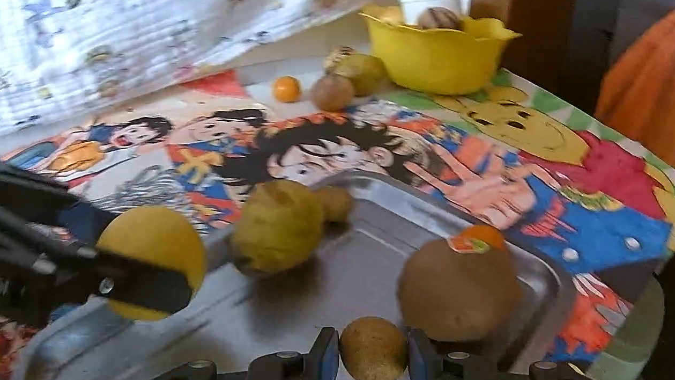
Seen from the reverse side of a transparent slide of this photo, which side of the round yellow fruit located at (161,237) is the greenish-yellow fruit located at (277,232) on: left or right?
left
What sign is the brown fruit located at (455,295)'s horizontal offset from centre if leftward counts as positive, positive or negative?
negative
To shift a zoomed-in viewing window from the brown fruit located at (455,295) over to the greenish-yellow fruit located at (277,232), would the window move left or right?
left
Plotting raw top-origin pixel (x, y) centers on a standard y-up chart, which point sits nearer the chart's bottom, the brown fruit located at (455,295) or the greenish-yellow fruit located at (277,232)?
the greenish-yellow fruit
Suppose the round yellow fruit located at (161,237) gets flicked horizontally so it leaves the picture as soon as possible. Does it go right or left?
left
